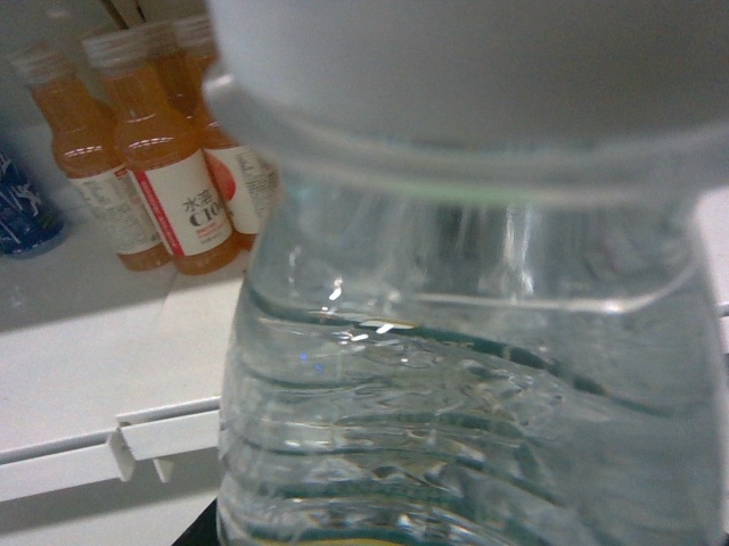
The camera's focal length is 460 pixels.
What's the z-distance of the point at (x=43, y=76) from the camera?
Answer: I'd estimate 36 centimeters.
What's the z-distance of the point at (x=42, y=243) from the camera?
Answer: I'd estimate 52 centimeters.
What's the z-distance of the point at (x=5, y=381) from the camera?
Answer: I'd estimate 36 centimeters.
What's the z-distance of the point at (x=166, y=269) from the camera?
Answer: I'd estimate 45 centimeters.
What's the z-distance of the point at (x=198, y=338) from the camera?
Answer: I'd estimate 35 centimeters.
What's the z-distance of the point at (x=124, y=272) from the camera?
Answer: I'd estimate 46 centimeters.
